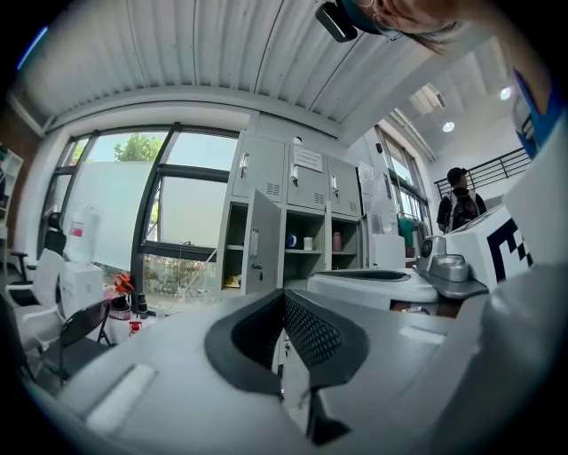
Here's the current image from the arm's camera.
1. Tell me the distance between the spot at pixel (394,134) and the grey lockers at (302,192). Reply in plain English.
The estimated distance from the grey lockers at (302,192) to the spot at pixel (394,134) is 540.5 cm.
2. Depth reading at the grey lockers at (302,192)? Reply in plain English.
The distance between the lens and the grey lockers at (302,192) is 77.3 cm.
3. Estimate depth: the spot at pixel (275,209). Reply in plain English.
The spot at pixel (275,209) sits 64.9 cm from the camera.
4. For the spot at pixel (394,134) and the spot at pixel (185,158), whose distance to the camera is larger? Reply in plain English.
Between the spot at pixel (185,158) and the spot at pixel (394,134), the one that lies farther from the camera is the spot at pixel (394,134).
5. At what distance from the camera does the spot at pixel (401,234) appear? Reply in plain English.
The camera sees the spot at pixel (401,234) at a depth of 182.9 cm.
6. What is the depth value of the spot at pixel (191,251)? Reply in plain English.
The camera sees the spot at pixel (191,251) at a depth of 112.7 cm.
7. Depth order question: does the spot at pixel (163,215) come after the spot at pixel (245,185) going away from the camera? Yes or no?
Yes
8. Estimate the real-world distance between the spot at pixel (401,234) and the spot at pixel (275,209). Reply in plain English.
The spot at pixel (401,234) and the spot at pixel (275,209) are 234.6 cm apart.
